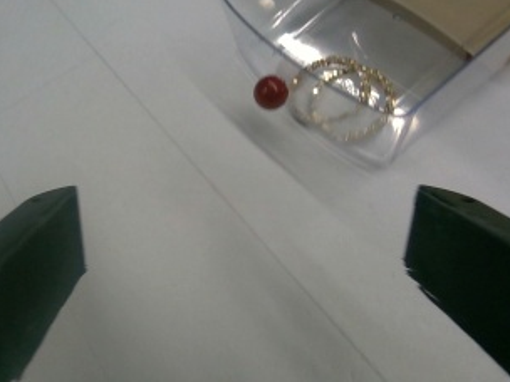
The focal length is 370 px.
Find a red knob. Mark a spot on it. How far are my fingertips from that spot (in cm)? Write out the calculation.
Where the fingertips would meet: at (239, 201), depth ≈ 11.2 cm
Red knob: at (272, 89), depth ≈ 17.5 cm
Forward = object depth − fingertip depth = 17.5 − 11.2 = 6.3 cm
Right of the fingertips ≈ 2.1 cm
Down from the fingertips ≈ -5.0 cm
Total distance = √(forward² + right² + down²) = √(6.3² + 2.1² + (-5.0)²) = 8.3 cm
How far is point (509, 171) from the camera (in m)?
0.180
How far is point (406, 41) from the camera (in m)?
0.222
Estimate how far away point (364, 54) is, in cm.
22.1
